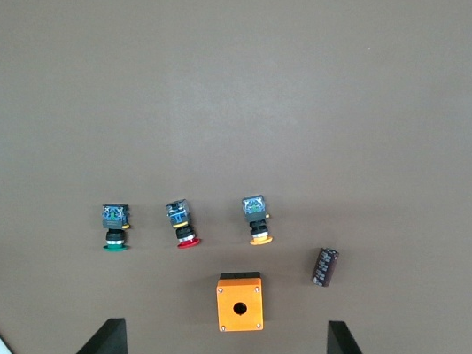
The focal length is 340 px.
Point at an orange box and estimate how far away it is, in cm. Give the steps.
Position in the image: (239, 289)
Opposite edges: (238, 272), (241, 330)
Span in the image = sqrt((241 - 238)^2 + (330 - 272)^2) = 58 px
True span: about 9.4 cm
Depth = focal length * true span / span in the image = 340 * 9.4 / 58 = 55.1 cm
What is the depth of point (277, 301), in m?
0.61
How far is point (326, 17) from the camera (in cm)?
53.6
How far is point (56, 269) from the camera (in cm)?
60.5
